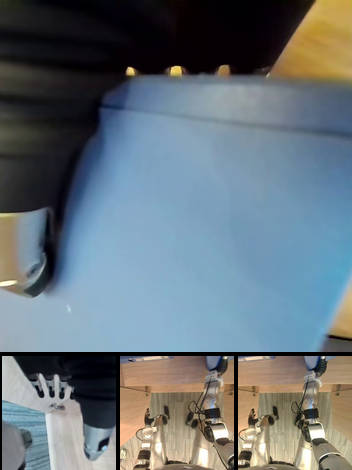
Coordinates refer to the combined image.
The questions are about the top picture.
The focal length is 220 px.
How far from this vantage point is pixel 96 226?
0.300 ft

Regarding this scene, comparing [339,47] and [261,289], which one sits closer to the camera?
[261,289]

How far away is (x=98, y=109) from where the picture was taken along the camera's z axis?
7.5cm

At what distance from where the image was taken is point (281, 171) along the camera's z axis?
71 millimetres

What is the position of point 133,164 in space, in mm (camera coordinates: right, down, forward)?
(-15, -4, 80)

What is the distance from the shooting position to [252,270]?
0.256 feet

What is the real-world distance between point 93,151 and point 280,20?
7.3 centimetres

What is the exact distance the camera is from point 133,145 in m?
0.078

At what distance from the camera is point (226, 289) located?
0.082 m

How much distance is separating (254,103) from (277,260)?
0.170 ft

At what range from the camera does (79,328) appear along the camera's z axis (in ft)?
0.348

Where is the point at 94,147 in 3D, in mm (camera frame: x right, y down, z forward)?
(-29, -10, 77)

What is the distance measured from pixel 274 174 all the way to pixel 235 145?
1.5 centimetres

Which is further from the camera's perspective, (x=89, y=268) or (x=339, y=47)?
(x=339, y=47)

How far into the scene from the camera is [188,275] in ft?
0.278

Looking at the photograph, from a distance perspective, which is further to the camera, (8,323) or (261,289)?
(8,323)

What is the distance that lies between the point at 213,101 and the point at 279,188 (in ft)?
0.116

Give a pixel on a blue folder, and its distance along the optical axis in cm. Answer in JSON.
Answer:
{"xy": [222, 220], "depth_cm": 7.7}
